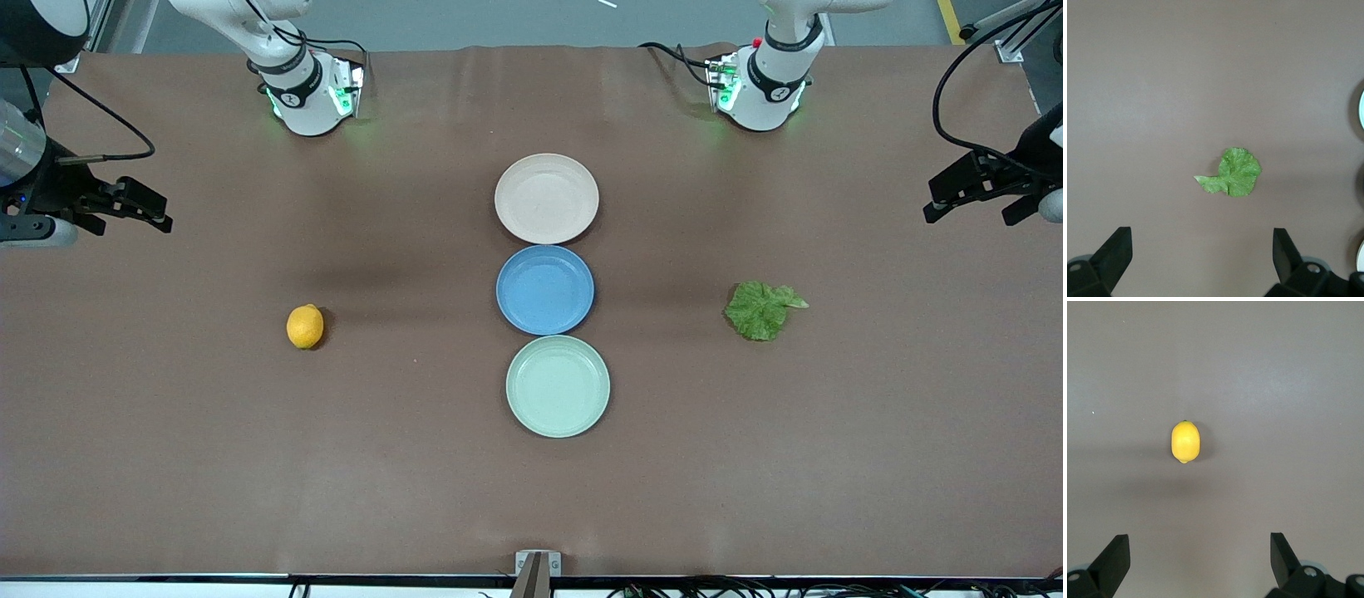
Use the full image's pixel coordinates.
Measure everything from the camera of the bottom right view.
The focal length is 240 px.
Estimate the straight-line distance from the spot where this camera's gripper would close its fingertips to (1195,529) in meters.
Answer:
0.441

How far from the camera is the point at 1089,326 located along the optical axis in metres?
0.519

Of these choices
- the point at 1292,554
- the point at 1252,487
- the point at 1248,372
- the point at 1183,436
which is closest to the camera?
the point at 1292,554

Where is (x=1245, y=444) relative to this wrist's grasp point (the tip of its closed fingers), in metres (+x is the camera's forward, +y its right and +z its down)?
(0.383, 0.079, -0.072)

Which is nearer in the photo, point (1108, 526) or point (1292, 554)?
point (1292, 554)

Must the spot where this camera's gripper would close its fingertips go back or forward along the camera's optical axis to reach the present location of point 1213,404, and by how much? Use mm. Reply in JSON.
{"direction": "forward", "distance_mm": 372}

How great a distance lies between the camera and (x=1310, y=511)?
56.4cm

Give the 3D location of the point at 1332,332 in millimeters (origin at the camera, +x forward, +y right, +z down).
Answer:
(503, 248, -247)

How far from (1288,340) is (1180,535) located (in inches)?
20.14

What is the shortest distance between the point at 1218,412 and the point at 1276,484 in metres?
0.215

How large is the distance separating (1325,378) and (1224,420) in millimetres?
238

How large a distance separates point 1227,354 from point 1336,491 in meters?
0.399

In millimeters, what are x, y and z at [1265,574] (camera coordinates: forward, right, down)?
(594, 125, 312)

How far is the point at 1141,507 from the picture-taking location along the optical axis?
0.578 metres

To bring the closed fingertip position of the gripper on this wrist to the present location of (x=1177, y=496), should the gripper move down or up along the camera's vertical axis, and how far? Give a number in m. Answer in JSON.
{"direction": "down", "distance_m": 0.051}

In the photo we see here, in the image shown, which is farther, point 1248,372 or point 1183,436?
point 1248,372

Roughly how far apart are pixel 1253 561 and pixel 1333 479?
277mm

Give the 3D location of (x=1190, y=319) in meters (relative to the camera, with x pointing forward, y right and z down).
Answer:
(0.509, -0.054, -0.277)

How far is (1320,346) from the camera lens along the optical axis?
0.508 m

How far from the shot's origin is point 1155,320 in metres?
0.512

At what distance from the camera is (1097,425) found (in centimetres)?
55.1

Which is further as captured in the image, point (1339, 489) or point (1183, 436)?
point (1339, 489)

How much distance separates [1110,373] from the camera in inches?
20.96

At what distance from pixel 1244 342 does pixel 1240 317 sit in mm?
50

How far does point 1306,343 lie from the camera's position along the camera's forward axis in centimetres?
50.8

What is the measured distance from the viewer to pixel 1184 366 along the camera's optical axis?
525mm

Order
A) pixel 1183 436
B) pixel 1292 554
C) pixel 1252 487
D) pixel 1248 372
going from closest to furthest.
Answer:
1. pixel 1292 554
2. pixel 1183 436
3. pixel 1248 372
4. pixel 1252 487
